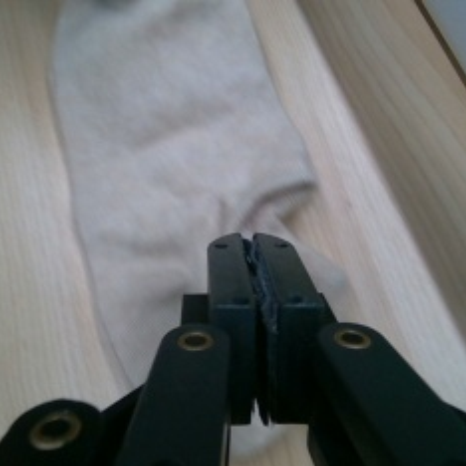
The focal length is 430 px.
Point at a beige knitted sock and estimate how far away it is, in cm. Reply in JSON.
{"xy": [188, 166], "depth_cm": 16.4}
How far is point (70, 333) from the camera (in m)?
0.150
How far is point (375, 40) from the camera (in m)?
0.174
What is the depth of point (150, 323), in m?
0.150
